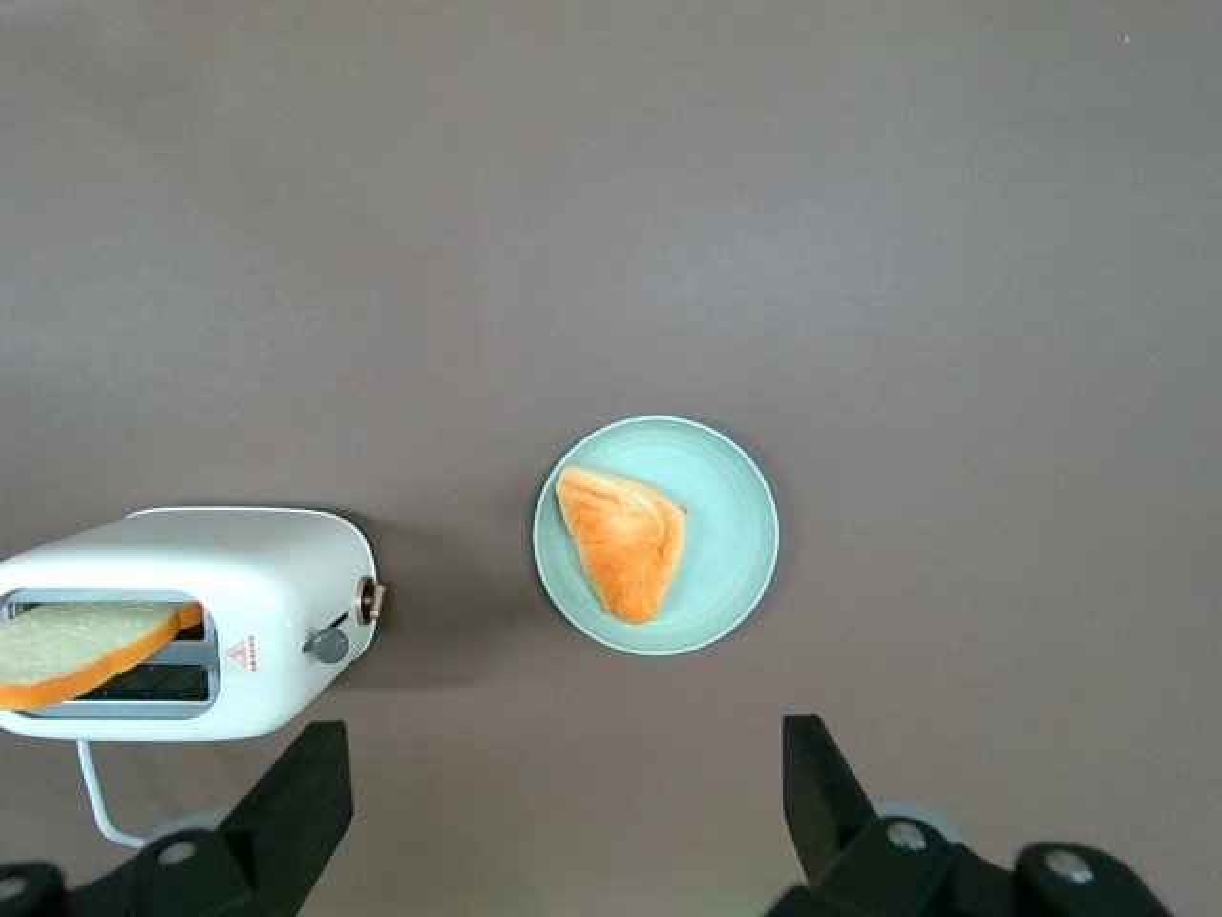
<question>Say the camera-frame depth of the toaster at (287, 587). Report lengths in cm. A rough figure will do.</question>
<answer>Roughly 48cm.</answer>
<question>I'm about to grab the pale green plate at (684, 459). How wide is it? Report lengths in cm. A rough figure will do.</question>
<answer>It measures about 20cm.</answer>
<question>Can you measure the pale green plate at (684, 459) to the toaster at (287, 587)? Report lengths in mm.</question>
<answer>It's about 311mm.</answer>
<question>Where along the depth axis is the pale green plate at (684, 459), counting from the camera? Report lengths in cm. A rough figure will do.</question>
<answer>Estimated at 61cm.</answer>
